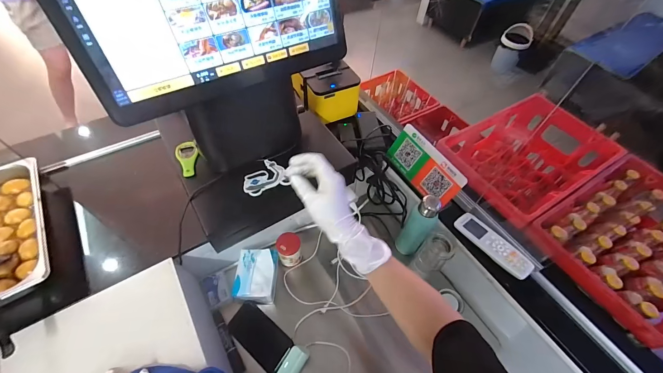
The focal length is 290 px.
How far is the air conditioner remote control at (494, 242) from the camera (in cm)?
60.2
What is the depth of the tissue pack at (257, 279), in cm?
67.6
